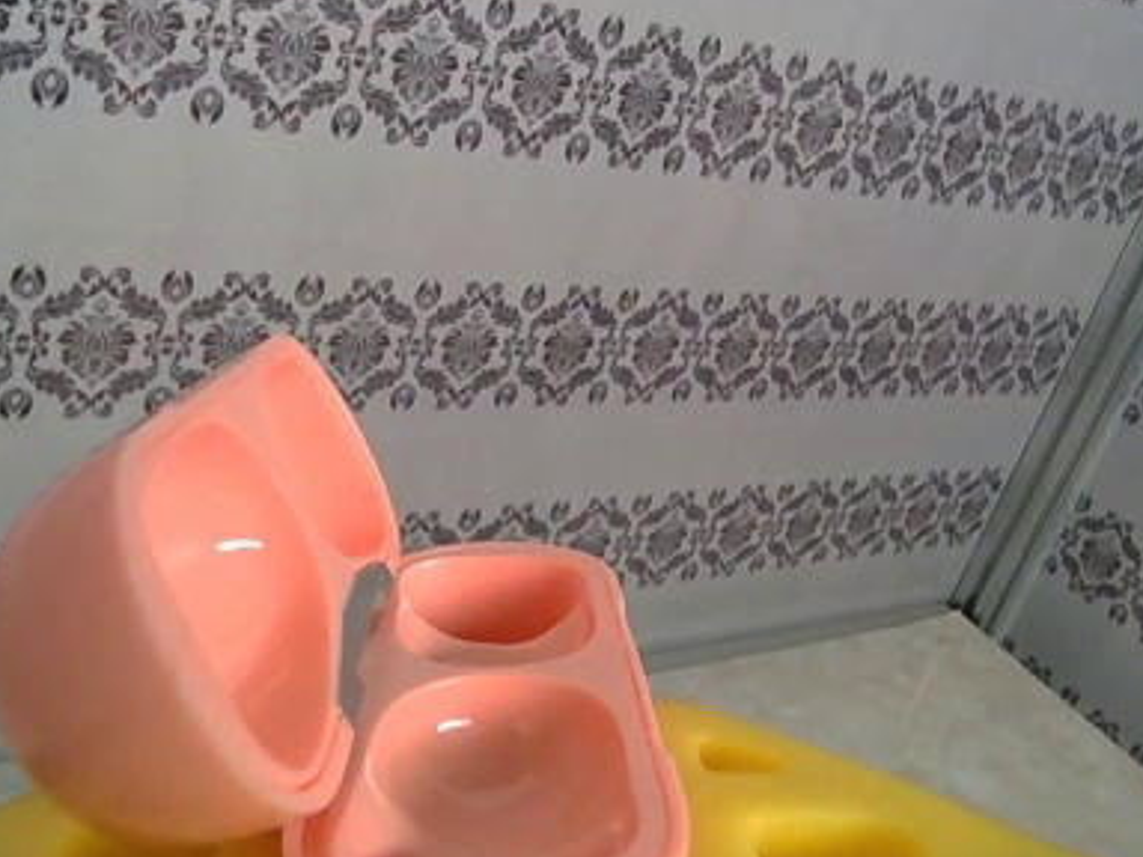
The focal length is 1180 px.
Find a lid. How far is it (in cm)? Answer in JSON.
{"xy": [168, 599], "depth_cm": 5.7}
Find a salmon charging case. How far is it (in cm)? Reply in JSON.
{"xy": [465, 781], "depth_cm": 7.4}
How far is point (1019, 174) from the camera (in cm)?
71.9
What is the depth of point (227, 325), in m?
0.511
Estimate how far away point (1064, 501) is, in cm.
86.7
